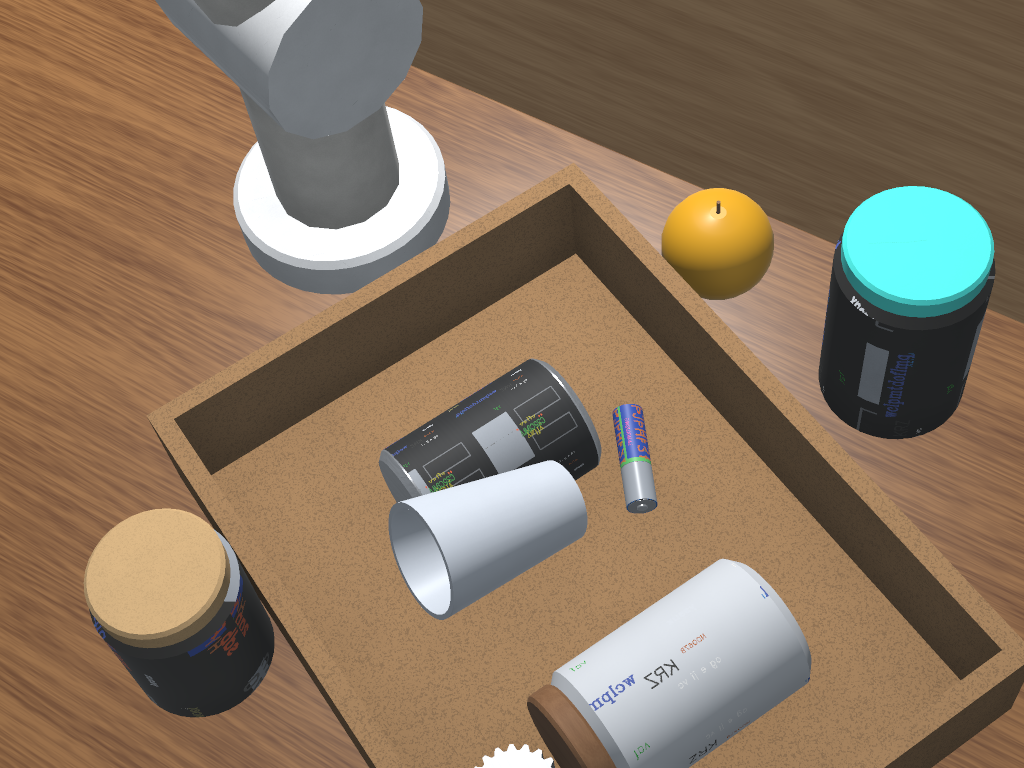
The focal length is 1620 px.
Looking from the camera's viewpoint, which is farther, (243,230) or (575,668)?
(243,230)

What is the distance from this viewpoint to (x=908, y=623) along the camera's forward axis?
0.895 m

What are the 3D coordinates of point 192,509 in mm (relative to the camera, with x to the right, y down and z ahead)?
(-193, 76, 978)

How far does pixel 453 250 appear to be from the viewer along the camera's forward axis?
969 mm

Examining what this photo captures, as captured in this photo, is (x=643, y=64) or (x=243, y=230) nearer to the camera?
(x=243, y=230)

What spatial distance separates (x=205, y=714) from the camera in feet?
2.944

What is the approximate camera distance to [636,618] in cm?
84.5

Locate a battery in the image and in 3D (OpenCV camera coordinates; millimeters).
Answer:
[634,459], at (71, 44, 944)

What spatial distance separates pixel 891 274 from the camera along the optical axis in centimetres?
85.0

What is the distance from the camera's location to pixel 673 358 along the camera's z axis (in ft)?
3.264

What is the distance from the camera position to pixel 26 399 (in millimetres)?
1031

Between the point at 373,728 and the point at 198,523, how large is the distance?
14.1 centimetres

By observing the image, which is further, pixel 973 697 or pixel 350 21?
pixel 350 21

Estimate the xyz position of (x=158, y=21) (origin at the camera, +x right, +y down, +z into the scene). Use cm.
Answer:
(-26.2, -26.9, 119.9)

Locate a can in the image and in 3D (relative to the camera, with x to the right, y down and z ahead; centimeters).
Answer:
(495, 435), at (-0.9, 2.9, 89.7)

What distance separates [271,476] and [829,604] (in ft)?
1.113

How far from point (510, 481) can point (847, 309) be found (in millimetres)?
205

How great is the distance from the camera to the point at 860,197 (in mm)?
1340

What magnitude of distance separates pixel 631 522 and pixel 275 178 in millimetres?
311
